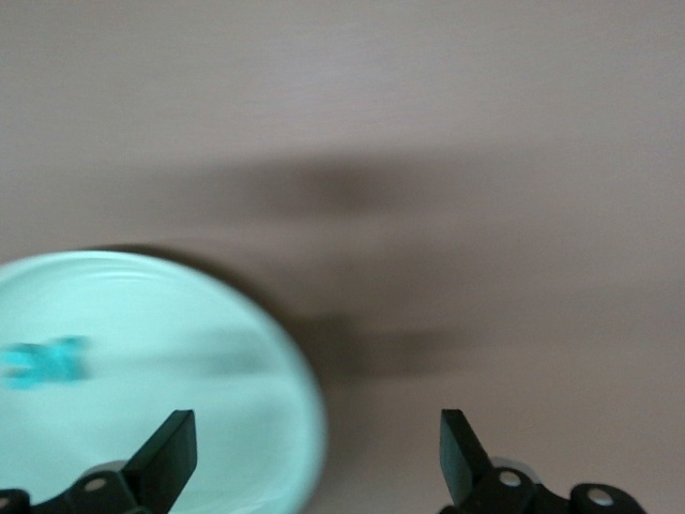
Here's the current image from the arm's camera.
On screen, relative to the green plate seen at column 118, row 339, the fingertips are lower.
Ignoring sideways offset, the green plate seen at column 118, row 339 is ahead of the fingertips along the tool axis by 5.5 cm.
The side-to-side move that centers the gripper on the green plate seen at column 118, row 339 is 11.0 cm left.
